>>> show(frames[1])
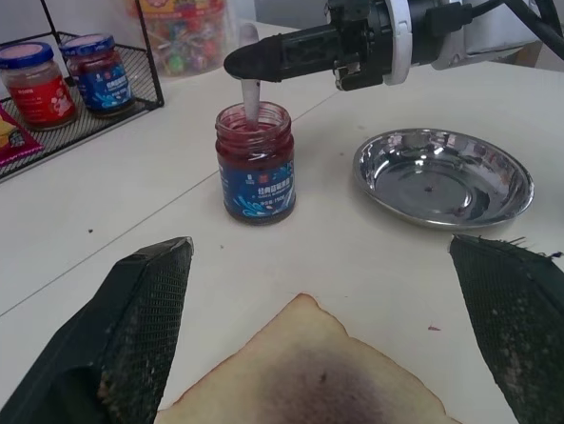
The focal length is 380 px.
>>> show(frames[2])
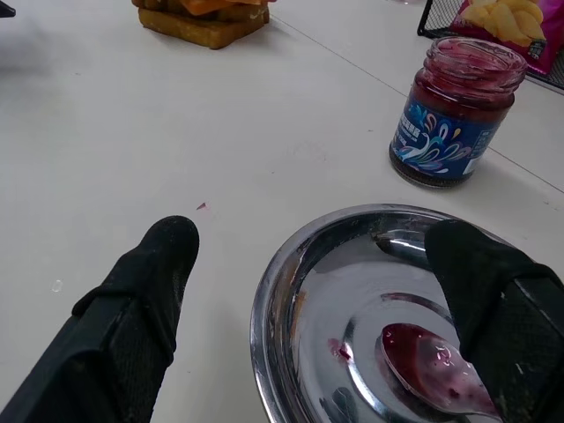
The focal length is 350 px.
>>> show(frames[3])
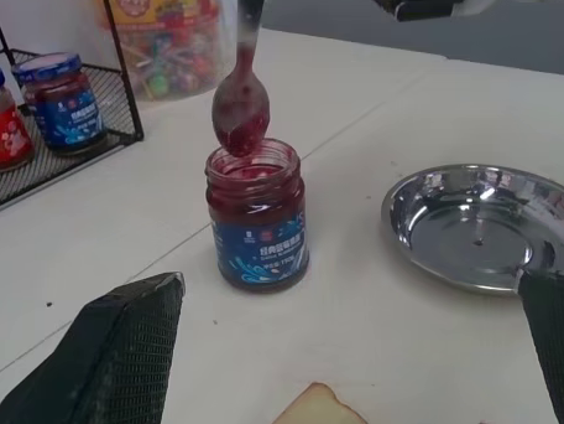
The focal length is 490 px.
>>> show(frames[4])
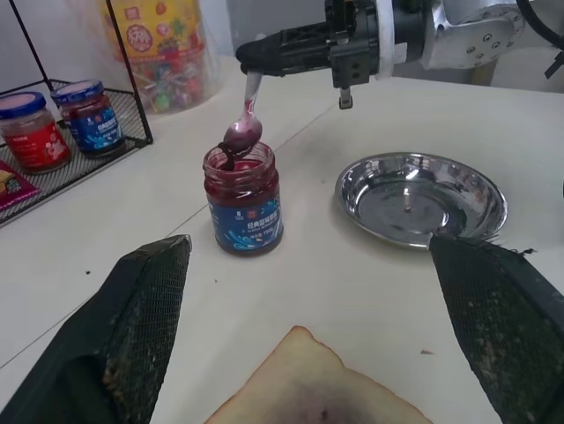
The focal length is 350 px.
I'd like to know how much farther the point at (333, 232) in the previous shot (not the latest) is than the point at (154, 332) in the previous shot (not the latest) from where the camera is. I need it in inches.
The point at (333, 232) in the previous shot (not the latest) sits 10.3 in further back.
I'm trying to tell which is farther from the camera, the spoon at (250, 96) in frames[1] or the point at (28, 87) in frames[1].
It's the point at (28, 87) in frames[1].
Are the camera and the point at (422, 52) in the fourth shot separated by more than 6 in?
yes
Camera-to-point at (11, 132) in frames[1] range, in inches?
It's roughly 14.1 in from the lens.
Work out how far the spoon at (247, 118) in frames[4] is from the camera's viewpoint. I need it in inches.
It's 10.0 in away.
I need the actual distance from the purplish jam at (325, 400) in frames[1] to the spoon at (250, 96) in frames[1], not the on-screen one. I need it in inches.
I get 7.5 in.
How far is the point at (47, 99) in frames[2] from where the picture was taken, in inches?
10.8 in, roughly.
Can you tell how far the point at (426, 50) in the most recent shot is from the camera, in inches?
Roughly 9.8 in.
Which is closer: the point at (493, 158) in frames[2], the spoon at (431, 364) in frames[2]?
The spoon at (431, 364) in frames[2] sits closer.
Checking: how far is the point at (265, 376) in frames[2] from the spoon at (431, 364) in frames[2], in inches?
Close to 2.9 in.
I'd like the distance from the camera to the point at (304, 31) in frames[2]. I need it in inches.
The point at (304, 31) in frames[2] sits about 17.0 in away.
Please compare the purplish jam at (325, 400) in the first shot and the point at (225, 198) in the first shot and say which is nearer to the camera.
The purplish jam at (325, 400) in the first shot is closer to the camera.
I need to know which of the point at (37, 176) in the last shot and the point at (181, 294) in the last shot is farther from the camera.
The farther one is the point at (37, 176) in the last shot.
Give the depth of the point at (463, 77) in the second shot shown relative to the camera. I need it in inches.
It's roughly 7.4 in from the lens.
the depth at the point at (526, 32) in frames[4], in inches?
Somewhere near 9.0 in.
